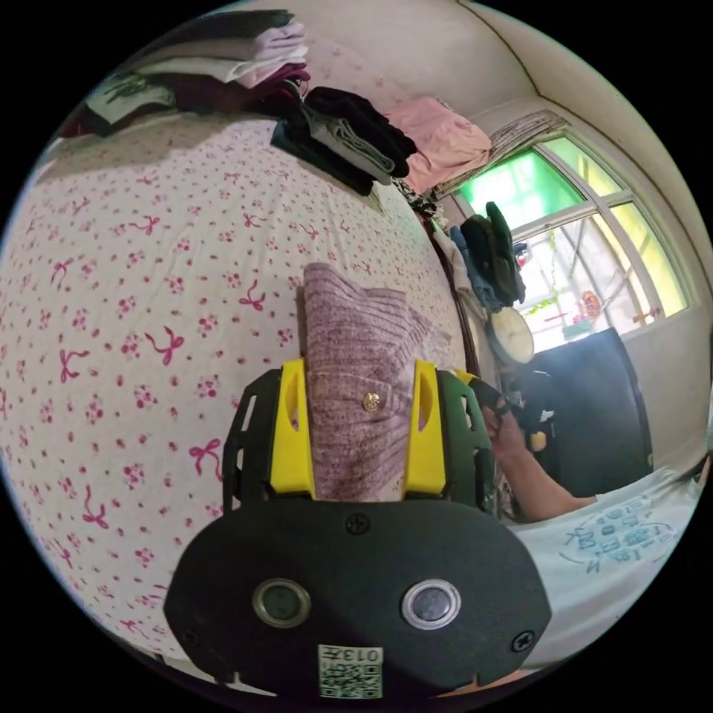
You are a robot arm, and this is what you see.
Q: The point at (509, 275) vs the point at (230, 330): is the first one farther from the camera? Reply YES or NO.
A: YES
Q: the point at (421, 205) or the point at (345, 220) nearer to camera
A: the point at (345, 220)
Q: Calculate the distance from the point at (345, 220) to the point at (230, 330).
A: about 27.1 cm
Q: Camera-to-point at (450, 420) range?
A: about 8.1 cm
Q: Depth reading at the point at (545, 369)?
A: about 72.0 cm
Q: Can you tell how far the point at (445, 243) is from the camera?
A: about 61.7 cm
Q: How far off is the point at (421, 205) from the point at (445, 243)?
A: about 45.4 cm
